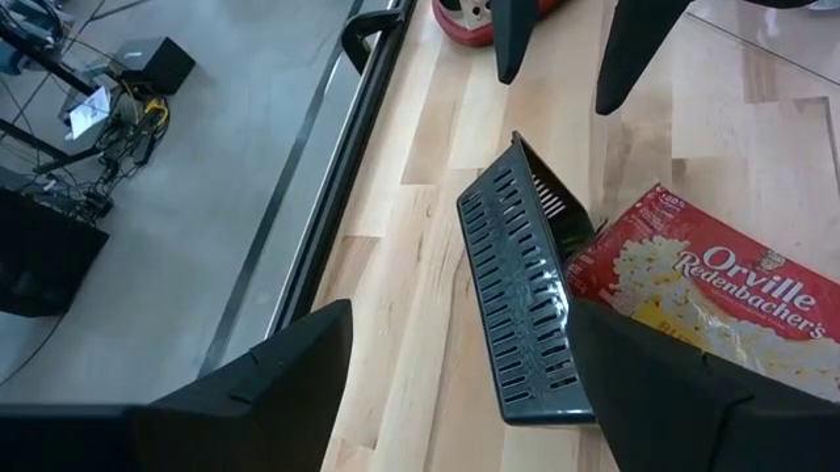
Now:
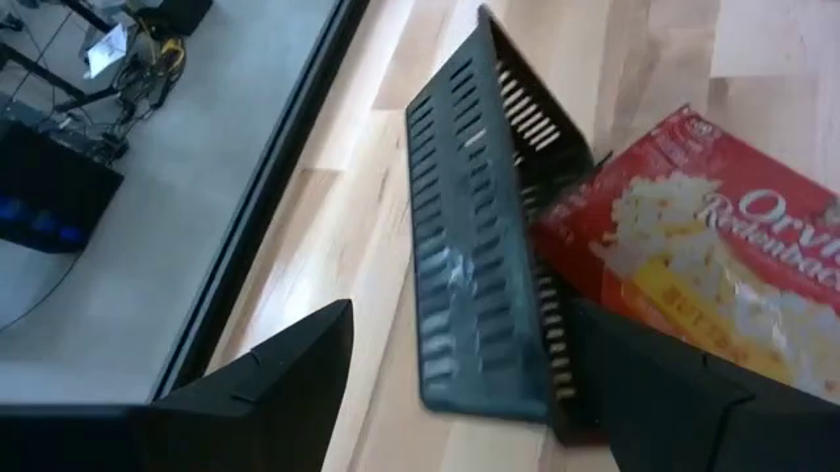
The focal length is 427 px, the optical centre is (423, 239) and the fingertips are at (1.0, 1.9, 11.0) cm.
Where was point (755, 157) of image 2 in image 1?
[710, 222]
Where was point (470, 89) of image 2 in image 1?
[513, 191]
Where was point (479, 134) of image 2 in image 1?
[526, 225]
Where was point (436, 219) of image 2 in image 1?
[498, 286]
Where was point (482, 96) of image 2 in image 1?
[524, 197]
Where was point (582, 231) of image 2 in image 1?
[592, 283]
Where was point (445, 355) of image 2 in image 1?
[520, 381]
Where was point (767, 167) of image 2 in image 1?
[719, 229]
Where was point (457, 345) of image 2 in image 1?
[529, 373]
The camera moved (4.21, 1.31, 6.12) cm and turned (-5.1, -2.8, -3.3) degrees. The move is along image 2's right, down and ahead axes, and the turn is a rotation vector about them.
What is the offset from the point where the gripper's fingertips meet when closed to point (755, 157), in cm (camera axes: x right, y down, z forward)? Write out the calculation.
Same point in image 1: (710, 222)
Lens distortion: small
Corrected for the turn = (710, 222) rotated by (5.1, 2.8, 3.3) degrees = (745, 200)
Parallax in y = 200 − 157 = 43 px
Pixels from centre = 200 − 239 = -39 px
Depth = (focal length × move down − pixels from centre × move ahead) / parallax = (427 × 1.31 − (-39) × 6.12) / 43 = (559.37 − (-238.68)) / 43 = 798.05 / 43 = 18.6 cm
Right of the camera ≈ 14.7 cm
Down from the camera ≈ -3.6 cm
Offset = (right, down, depth) − fingertips = (14.7, -3.6, 18.6) − (1.0, 1.9, 11.0) = (13.7, -5.5, 7.6) cm
If I closed now, would that point be between the fingertips? no
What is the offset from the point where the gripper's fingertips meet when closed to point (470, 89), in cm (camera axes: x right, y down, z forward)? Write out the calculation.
Same point in image 1: (513, 191)
Lens distortion: small
Corrected for the turn = (513, 191) rotated by (5.1, 2.8, 3.3) degrees = (540, 157)
Parallax in x = 540 − 470 = 70 px
Pixels from centre = 540 − 423 = 117 px
Depth = (focal length × move right − pixels from centre × move ahead) / parallax = (427 × 4.21 − 117 × 6.12) / 70 = (1797.67 − 716.04) / 70 = 1081.63 / 70 = 15.5 cm
Right of the camera = (x − centre x) × depth / focal length = (470 − 423) × 15.5 / 427 = 1.7 cm
Down from the camera = (y − centre y) × depth / focal length = (89 − 239) × 15.5 / 427 = -5.4 cm
Offset = (right, down, depth) − fingertips = (1.7, -5.4, 15.5) − (1.0, 1.9, 11.0) = (0.7, -7.3, 4.5) cm
If I closed now, would that point be between the fingertips? no
